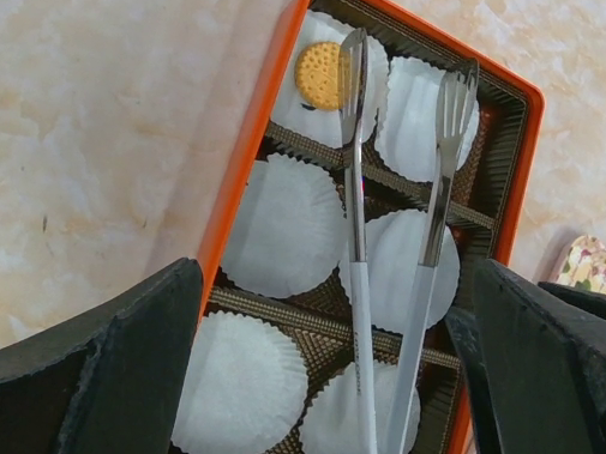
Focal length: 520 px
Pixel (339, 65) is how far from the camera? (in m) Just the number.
0.361

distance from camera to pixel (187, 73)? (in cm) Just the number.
34.3

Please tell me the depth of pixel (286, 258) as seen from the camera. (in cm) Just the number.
35.8

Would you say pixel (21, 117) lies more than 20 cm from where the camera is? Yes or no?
yes

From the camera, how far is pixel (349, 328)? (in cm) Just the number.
33.9

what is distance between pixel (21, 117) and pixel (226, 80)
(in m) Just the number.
0.126

